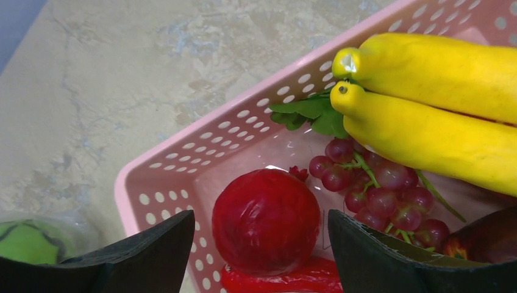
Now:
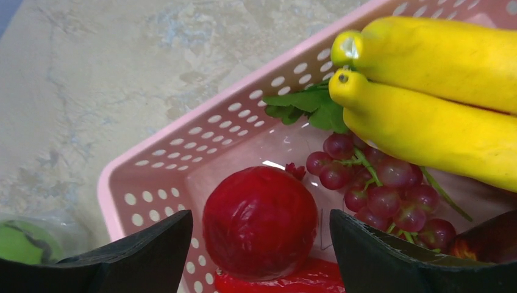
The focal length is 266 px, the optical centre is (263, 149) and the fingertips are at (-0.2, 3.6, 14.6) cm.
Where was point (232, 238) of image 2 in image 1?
[241, 235]
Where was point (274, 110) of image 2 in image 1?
[279, 117]
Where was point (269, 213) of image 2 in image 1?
[275, 212]
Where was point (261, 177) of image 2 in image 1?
[267, 178]
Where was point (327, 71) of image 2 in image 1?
[329, 80]
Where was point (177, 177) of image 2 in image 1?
[186, 180]
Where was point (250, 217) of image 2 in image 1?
[258, 215]
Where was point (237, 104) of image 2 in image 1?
[245, 111]
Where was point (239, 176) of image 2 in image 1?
[246, 178]
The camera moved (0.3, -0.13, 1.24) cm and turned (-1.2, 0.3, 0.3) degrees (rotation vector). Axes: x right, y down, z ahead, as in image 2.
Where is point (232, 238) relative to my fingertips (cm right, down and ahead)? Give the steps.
Same point in image 1: (241, 235)
Lens distortion: small
Corrected for the turn = (241, 235) rotated by (1.2, -0.3, -0.3) degrees = (240, 229)
Shift in y = 229 − 238 = -9 px, too small to triangulate
Depth ≈ 14.6 cm
Right of the camera = (x − centre x) × depth / focal length = (232 − 263) × 14.6 / 266 = -1.7 cm
Down from the camera = (y − centre y) × depth / focal length = (238 − 149) × 14.6 / 266 = 4.9 cm
Offset = (right, down, depth) − fingertips = (-1.7, 4.9, 14.6) − (-0.2, 3.6, 14.6) = (-1.5, 1.3, 0.0) cm
Between the fingers? yes
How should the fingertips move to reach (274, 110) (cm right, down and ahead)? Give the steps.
Same point in image 1: (279, 117)
Lens distortion: small
Corrected for the turn = (279, 117) rotated by (1.2, -0.3, -0.3) degrees = (277, 111)
Shift in x = 277 − 274 = 3 px, too small to triangulate
Depth ≈ 18.2 cm
Right of the camera = (x − centre x) × depth / focal length = (274 − 263) × 18.2 / 266 = 0.8 cm
Down from the camera = (y − centre y) × depth / focal length = (110 − 149) × 18.2 / 266 = -2.7 cm
Offset = (right, down, depth) − fingertips = (0.8, -2.7, 18.2) − (-0.2, 3.6, 14.6) = (1.0, -6.3, 3.6) cm
Between the fingers? no
